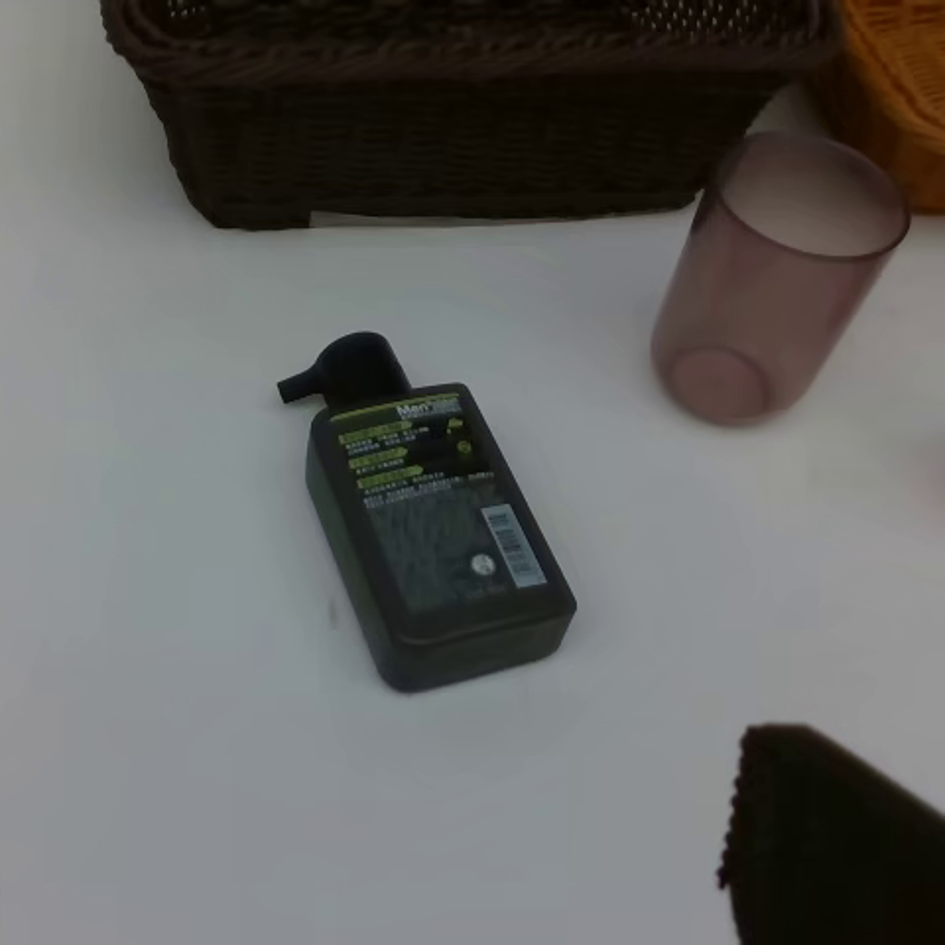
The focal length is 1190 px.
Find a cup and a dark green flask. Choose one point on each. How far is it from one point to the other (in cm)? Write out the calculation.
Cup: at (772, 278), depth ≈ 41.2 cm
Dark green flask: at (434, 534), depth ≈ 39.5 cm
Offset across the image ≈ 14.6 cm
Depth offset = 41.2 - 39.5 = 1.7 cm
Distance = √(offset across the image² + depth offset²) = √(14.6² + 1.7²) = 14.7 cm
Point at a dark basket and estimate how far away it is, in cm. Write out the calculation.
Position in the image: (471, 138)
Edge pixels: (156, 115), (756, 115)
Apparent size = 756 - 156 = 600 px
True size ≈ 24.6 cm
Depth = focal length · true size / apparent size = 1190 · 24.6 / 600 = 48.8 cm
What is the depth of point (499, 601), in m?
0.381
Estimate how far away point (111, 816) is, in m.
0.368
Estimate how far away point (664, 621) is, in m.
0.424
